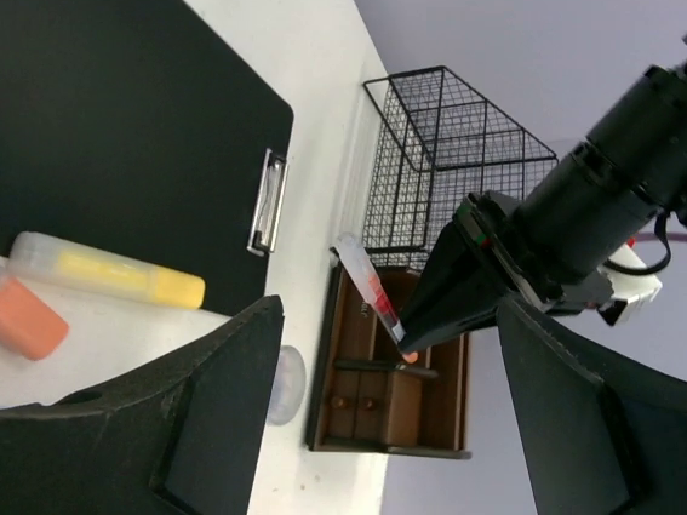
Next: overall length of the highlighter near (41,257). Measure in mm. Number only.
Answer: 115
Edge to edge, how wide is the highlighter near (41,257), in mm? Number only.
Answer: 23
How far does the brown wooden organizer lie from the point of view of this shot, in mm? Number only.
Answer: 468
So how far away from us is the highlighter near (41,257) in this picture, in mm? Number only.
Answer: 241
